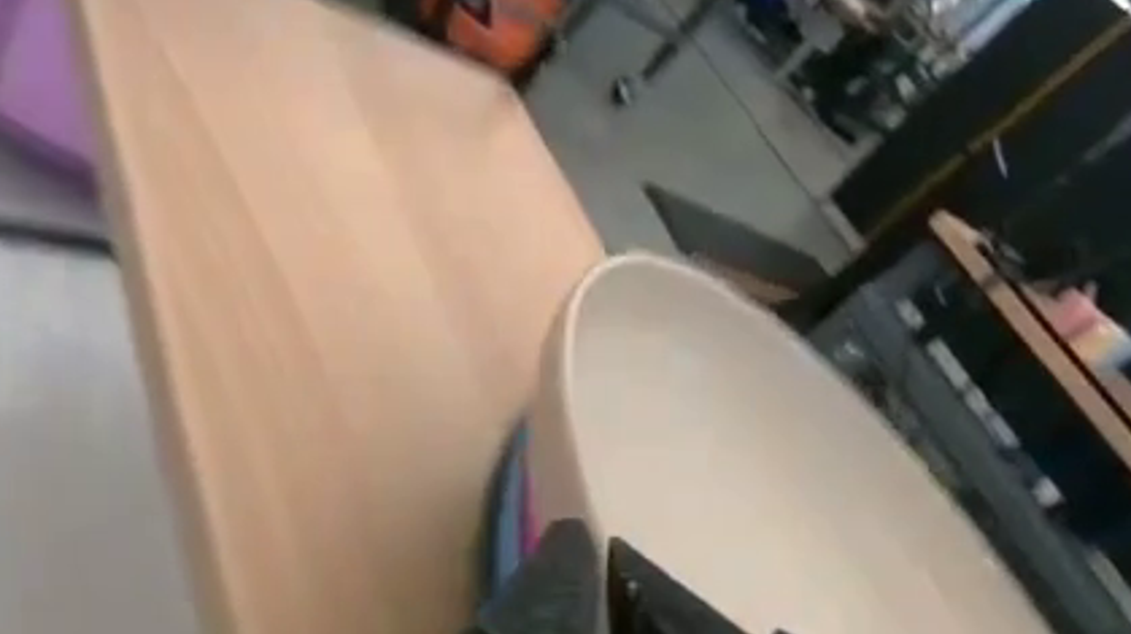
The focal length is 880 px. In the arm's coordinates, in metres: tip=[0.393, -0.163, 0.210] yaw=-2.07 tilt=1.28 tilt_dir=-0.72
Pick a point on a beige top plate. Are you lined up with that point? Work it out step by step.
Beige top plate: at (716, 451)
Going straight down, the gripper lands: below the picture
Error right in the picture ~ 0.086 m
Error up in the picture ~ 0.101 m
Picture right, in the arm's axes = (cos(yaw), sin(yaw)) = (cos(-2.07), sin(-2.07)) = (-0.479, -0.878)
Picture up, in the arm's axes = (-sin(yaw), cos(yaw)) = (0.878, -0.479)
Move = error right * picture right + error up * picture up = 0.086 * (-0.479, -0.878) + 0.101 * (0.878, -0.479) = (0.047, -0.124) m
Goal = tip + move = (0.393, -0.163) + (0.047, -0.124) = (0.440, -0.287) m
Distance to move = sqrt(0.047**2 + (-0.124)**2) = 0.133 m
Lined up (within 0.02 m)? 0.133 >= 0.02, so no
